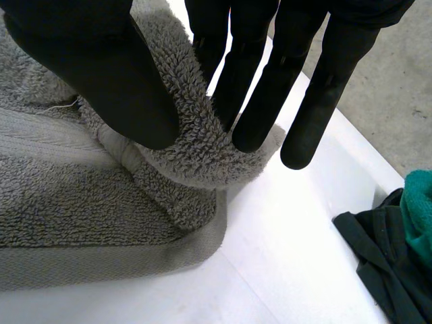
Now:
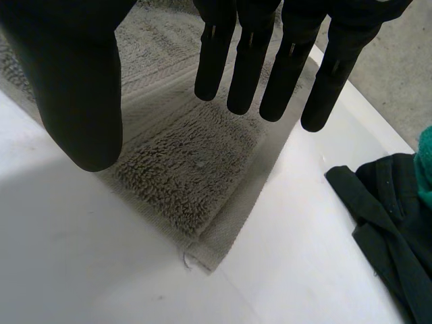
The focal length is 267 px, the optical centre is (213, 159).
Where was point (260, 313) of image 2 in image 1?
out of view
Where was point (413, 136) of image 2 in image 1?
[398, 162]
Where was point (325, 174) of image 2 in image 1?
[333, 220]
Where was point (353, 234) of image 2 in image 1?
[357, 271]
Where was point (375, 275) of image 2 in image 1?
[376, 304]
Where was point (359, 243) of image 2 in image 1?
[362, 278]
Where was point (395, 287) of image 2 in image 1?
[392, 314]
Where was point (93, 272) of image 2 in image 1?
out of view
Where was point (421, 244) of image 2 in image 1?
[409, 281]
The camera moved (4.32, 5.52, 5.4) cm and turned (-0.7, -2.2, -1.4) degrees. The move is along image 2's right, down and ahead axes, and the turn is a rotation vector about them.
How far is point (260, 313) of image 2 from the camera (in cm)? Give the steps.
Match in image 1: out of view, so can't triangulate
Depth by eye ~ 12.6 cm
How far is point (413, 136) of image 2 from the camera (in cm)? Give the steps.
Match in image 1: (398, 162)
Lens distortion: small
With the camera's turn undone = (398, 162) rotated by (0.7, 2.2, 1.4) degrees = (413, 164)
Shift in y = 164 - 136 = 28 px
Pixels from centre = 164 - 159 = 5 px
Depth = (focal length * move down - pixels from centre * move ahead) / shift = (267 * 5.52 - 5 * 5.4) / 28 = (1473.84 - 27) / 28 = 1446.84 / 28 = 51.7 cm
